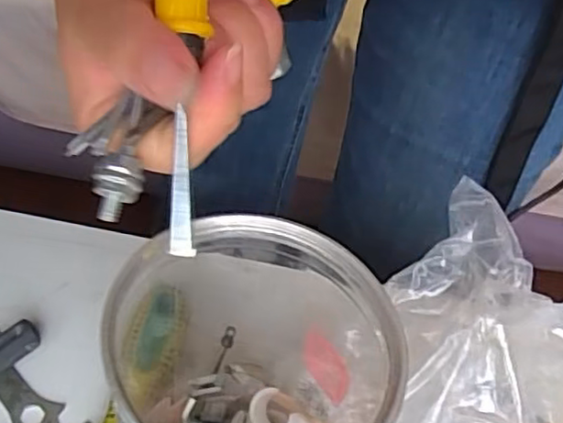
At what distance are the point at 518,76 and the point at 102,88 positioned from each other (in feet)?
1.07

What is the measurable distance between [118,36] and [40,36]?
94.3 cm

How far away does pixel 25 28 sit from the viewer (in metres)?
0.98

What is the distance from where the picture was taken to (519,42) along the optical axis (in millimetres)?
429

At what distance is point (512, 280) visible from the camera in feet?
1.07

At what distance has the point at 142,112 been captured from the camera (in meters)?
0.19

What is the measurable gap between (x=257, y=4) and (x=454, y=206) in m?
0.18

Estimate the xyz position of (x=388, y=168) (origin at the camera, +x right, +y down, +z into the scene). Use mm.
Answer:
(81, -35, 510)

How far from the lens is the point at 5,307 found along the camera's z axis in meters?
0.36

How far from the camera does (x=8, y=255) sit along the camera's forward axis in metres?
0.38

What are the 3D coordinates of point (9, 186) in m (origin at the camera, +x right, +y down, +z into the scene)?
(-0.560, -0.052, 1.216)

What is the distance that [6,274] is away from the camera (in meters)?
0.37

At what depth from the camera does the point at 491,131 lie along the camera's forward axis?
462 mm

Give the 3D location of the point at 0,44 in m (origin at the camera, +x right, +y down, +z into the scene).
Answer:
(-0.465, -0.277, 0.966)

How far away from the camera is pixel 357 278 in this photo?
201mm

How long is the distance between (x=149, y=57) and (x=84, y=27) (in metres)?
0.04
